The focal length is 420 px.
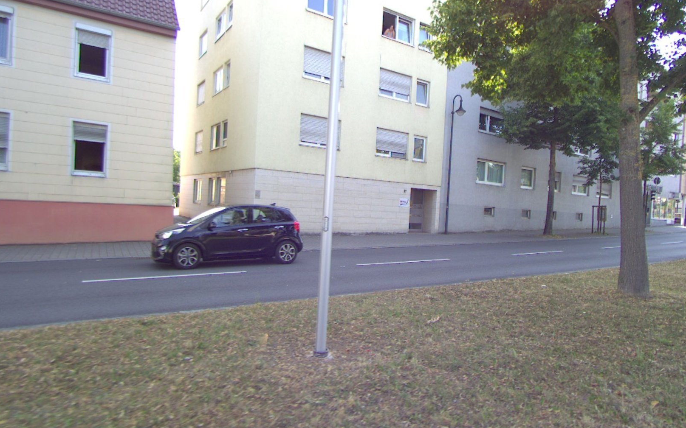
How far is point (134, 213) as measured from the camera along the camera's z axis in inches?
547

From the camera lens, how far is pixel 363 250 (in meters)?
13.6

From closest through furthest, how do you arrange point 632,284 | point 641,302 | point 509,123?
point 641,302
point 632,284
point 509,123

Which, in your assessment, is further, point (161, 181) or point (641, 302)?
point (161, 181)

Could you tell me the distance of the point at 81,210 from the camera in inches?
517

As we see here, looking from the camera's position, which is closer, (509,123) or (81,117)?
(81,117)

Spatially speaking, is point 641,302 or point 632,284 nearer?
point 641,302

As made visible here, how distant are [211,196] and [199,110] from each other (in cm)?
515

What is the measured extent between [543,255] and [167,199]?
41.0 ft

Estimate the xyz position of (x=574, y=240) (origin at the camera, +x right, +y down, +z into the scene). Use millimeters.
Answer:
(10670, 1173, 18947)

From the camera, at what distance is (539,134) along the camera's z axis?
2168 cm

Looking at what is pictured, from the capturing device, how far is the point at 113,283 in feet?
24.9

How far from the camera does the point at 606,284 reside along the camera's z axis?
22.6 feet

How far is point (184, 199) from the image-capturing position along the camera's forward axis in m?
25.8

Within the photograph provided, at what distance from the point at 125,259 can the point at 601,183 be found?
33.3 meters

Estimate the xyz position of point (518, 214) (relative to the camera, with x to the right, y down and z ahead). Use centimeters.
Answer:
(1096, 1, 2567)

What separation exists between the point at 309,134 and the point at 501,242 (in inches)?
356

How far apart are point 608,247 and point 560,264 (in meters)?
6.50

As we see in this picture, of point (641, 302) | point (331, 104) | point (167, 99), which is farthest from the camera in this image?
point (167, 99)

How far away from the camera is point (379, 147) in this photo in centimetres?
1971

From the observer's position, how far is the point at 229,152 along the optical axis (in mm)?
18528

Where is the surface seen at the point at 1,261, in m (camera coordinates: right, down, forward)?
(-7.81, 1.05, 9.87)

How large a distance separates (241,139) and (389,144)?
267 inches
